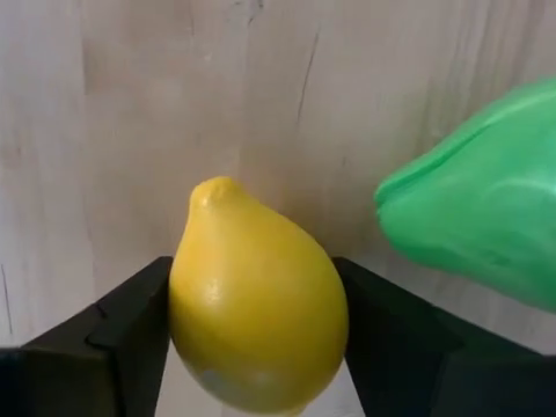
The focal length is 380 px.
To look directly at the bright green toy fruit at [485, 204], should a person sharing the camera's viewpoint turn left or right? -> right
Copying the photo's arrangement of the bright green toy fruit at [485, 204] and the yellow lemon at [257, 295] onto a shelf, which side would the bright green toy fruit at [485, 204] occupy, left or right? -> right
